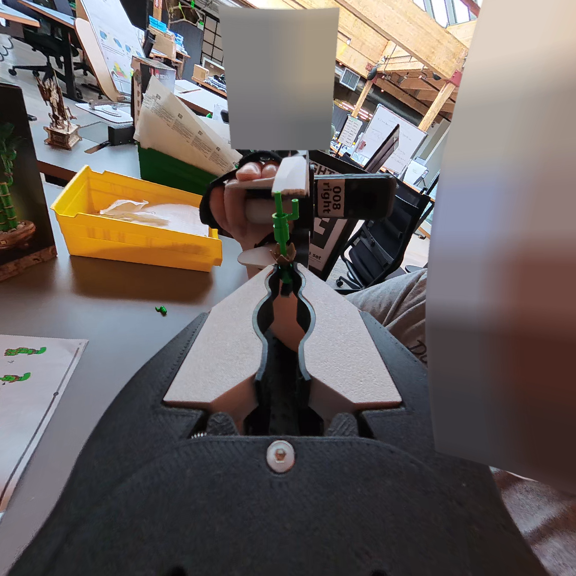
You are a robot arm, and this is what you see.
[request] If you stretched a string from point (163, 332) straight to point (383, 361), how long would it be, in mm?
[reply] roughly 431 mm
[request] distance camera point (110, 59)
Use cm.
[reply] roughly 95.2 cm
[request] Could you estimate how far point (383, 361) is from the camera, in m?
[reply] roughly 0.075 m
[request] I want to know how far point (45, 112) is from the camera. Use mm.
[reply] roughly 875 mm
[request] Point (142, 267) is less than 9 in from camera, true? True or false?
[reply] false
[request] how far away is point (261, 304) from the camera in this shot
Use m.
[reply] roughly 0.100 m
